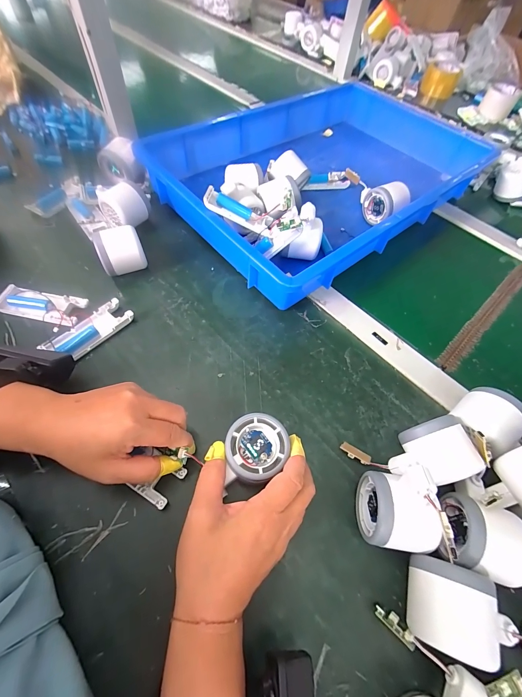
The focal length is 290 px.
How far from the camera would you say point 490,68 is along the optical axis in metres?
0.795

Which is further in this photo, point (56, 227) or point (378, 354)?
point (56, 227)

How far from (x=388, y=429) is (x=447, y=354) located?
0.472ft

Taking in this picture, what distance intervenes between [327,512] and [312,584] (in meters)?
0.058

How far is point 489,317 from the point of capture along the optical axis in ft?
1.376

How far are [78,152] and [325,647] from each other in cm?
80.7

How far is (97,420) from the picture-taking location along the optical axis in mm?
227

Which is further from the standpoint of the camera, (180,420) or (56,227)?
(56,227)

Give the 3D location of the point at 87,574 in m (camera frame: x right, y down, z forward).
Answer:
(-0.146, 0.190, 0.242)

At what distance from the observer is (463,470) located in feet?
0.858

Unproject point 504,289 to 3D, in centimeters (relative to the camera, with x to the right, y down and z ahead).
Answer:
(37.9, -9.2, 44.7)

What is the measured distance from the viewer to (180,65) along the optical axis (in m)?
0.771

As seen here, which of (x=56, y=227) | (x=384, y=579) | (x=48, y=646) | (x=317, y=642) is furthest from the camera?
(x=56, y=227)

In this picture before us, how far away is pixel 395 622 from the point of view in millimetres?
233

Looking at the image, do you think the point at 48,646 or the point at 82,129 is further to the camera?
the point at 82,129

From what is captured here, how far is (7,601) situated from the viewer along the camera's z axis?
19.0cm

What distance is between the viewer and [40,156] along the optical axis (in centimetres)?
51.1

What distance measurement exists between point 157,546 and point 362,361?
0.297 m

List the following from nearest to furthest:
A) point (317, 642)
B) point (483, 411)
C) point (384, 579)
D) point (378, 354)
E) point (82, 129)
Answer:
point (317, 642), point (384, 579), point (483, 411), point (378, 354), point (82, 129)

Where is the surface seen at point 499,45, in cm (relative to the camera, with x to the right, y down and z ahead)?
(63.9, -81.2, 77.1)

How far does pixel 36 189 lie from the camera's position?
49.1 centimetres

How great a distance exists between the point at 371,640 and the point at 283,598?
0.252 ft

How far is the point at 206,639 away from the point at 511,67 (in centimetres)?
134.1
